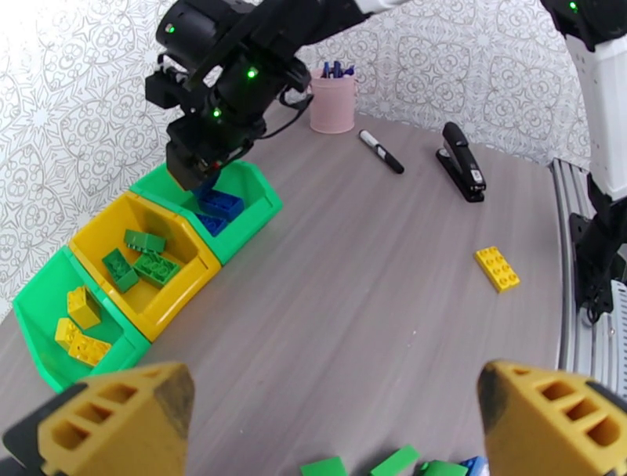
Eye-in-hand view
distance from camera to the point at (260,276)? Approximately 375 millimeters.
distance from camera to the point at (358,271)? Approximately 378 millimeters.
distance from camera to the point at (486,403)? Approximately 84 millimeters.
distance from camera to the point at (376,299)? Approximately 348 millimeters.
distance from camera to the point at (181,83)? Approximately 304 millimeters.
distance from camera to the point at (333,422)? Approximately 250 millimeters.
